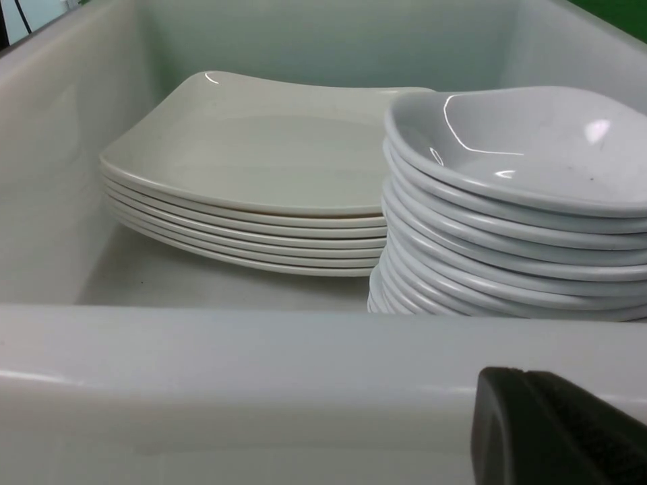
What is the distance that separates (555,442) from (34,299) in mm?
316

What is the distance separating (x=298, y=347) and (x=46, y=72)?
0.29 meters

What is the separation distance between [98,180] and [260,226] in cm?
13.1

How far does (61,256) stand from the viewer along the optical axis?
0.37 m

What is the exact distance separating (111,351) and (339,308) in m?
0.26

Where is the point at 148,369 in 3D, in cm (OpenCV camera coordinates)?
(-3.9, 2.8, 13.3)

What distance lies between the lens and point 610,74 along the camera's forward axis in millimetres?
416

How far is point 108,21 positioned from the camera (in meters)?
0.46

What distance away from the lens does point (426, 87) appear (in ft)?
1.92

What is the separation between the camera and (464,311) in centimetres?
24.3

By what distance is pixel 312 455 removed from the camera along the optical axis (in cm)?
14.0

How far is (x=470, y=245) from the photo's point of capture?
0.757 ft

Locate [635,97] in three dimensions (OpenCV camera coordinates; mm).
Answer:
(190, -89, 385)

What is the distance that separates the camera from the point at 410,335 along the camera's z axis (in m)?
0.14

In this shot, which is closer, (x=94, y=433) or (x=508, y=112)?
(x=94, y=433)

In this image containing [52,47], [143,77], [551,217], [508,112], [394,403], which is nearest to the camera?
[394,403]

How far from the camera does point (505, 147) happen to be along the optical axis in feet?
0.95

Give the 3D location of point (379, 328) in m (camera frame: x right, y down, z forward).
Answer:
(0.013, 0.020, 0.143)

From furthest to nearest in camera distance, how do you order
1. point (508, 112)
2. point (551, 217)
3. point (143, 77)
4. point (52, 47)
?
point (143, 77) > point (52, 47) > point (508, 112) > point (551, 217)

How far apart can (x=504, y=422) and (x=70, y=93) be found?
0.37m

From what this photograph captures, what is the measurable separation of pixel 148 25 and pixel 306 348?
490mm

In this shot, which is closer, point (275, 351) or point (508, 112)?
point (275, 351)

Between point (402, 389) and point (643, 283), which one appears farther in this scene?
point (643, 283)
